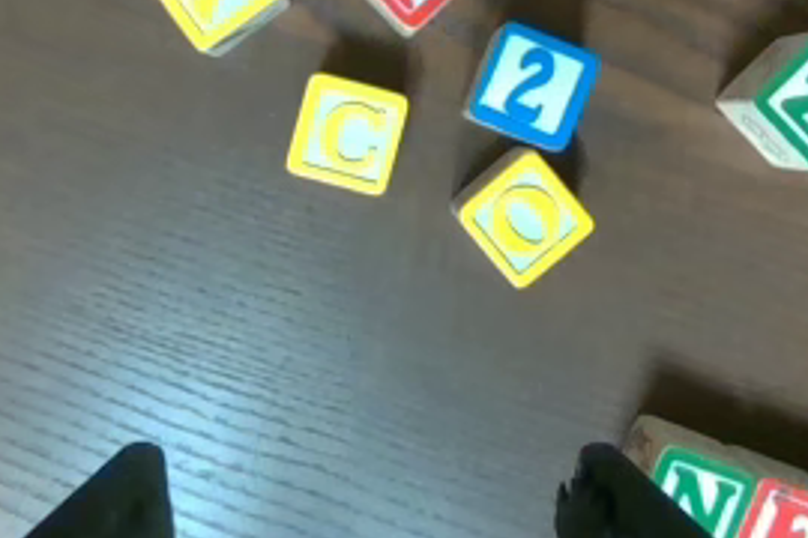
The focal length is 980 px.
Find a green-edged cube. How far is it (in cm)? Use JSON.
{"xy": [800, 100], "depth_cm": 27.8}
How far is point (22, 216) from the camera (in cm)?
31.2
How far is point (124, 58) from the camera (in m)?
0.309
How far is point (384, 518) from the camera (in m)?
0.316
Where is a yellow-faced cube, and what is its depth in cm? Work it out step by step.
Position in the image: (525, 219)
Edges: (485, 171), (558, 259)
Span in pixels = √((558 − 485)² + (259 − 171)²) = 114 px
Real span ≈ 3.3 cm
Distance from the camera = focal length × real span / span in pixels = 980 × 3.3 / 114 = 28.4 cm
